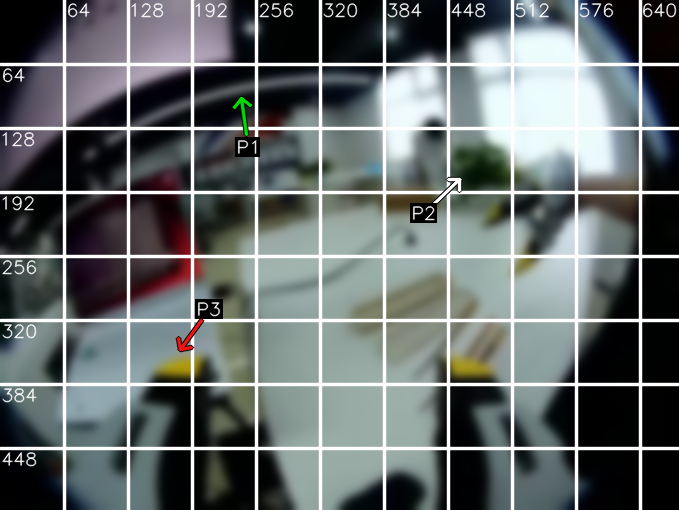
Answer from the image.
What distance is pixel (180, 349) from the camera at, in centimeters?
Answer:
22.9
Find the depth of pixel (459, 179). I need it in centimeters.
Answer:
94.4
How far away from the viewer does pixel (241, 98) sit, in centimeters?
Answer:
394.6
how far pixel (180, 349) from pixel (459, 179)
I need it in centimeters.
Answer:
121.6
